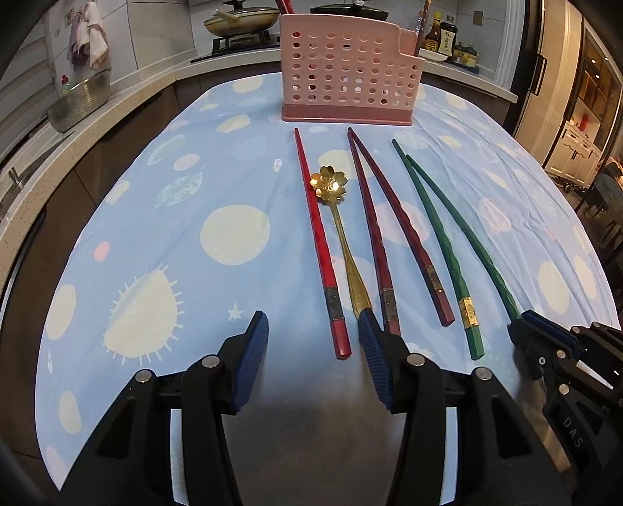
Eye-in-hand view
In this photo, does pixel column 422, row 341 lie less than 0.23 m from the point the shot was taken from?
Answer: Yes
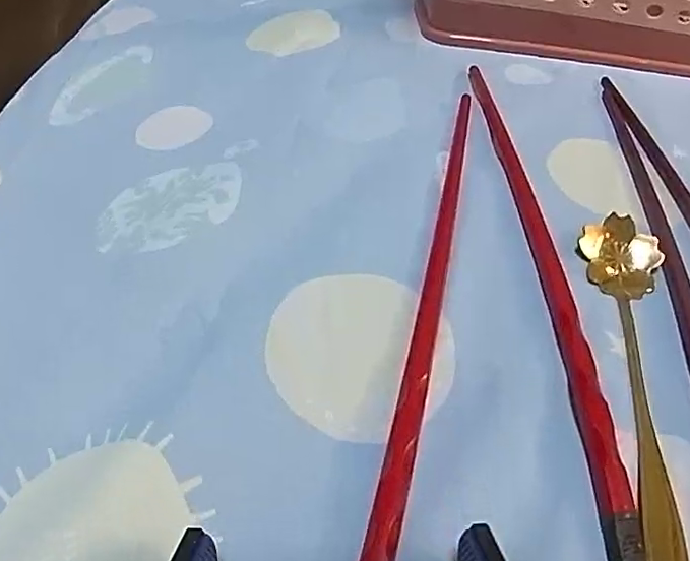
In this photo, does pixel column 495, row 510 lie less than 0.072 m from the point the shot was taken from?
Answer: No
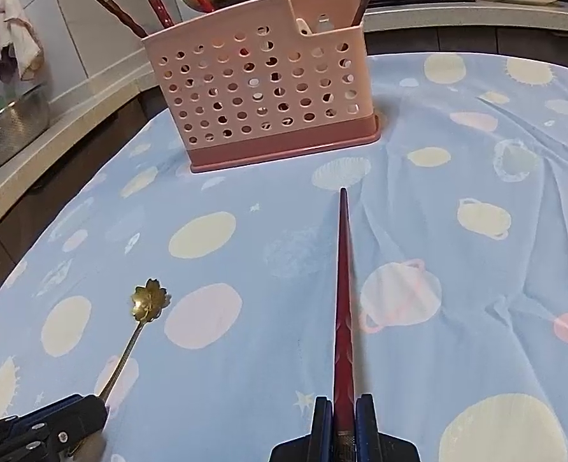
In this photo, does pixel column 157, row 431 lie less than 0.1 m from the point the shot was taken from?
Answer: No
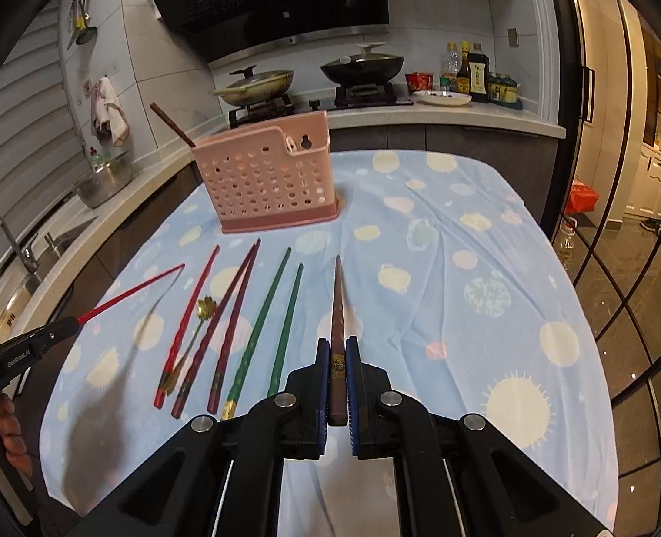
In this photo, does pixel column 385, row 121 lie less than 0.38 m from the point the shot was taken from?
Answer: No
